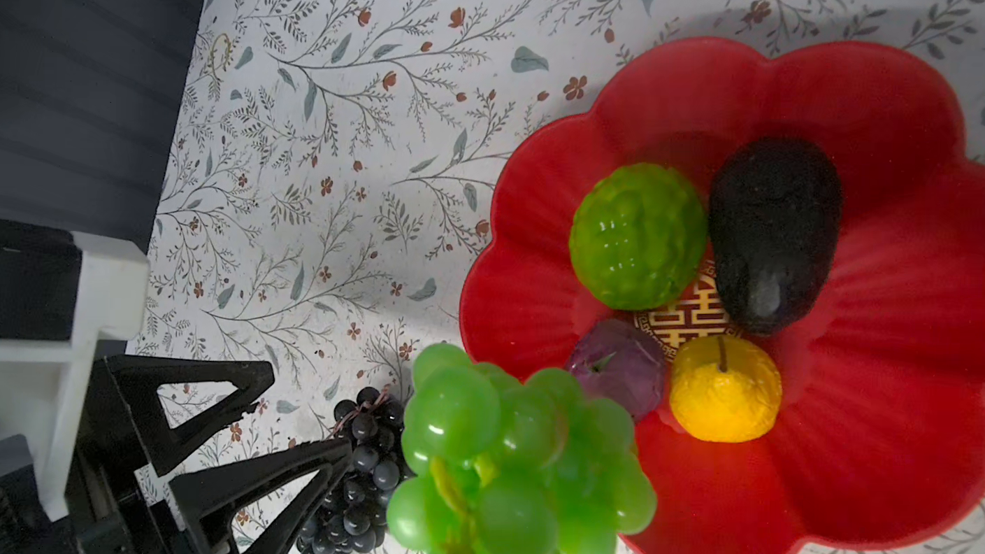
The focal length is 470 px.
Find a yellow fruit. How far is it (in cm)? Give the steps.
Pixel: (726, 376)
Edges: (723, 441), (729, 336)
Size in pixels = √((729 − 723)² + (441 − 336)²) = 105 px
Physical size ≈ 4.9 cm
Distance = focal length × physical size ÷ size in pixels = 470 × 4.9 ÷ 105 = 21.9 cm
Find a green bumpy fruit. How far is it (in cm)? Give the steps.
Pixel: (637, 230)
Edges: (574, 220), (701, 255)
Size in pixels = √((701 − 574)² + (255 − 220)²) = 132 px
Physical size ≈ 6.6 cm
Distance = focal length × physical size ÷ size in pixels = 470 × 6.6 ÷ 132 = 23.5 cm
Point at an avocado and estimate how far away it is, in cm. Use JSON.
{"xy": [777, 195], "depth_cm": 21.7}
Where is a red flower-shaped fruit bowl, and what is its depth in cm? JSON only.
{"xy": [945, 297], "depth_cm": 20.5}
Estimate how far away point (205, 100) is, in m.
0.559
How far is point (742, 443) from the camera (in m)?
0.257
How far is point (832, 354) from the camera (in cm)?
24.1
